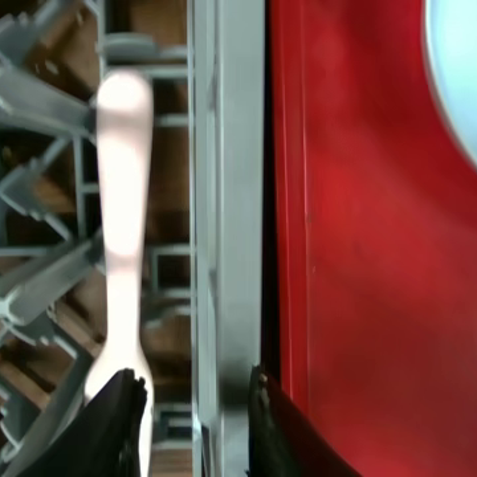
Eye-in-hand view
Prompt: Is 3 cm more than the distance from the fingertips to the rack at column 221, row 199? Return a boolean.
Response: false

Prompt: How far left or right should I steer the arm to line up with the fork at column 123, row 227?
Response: 1.0 in to the left, roughly.

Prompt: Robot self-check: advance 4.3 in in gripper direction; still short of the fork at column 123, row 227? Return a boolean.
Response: false

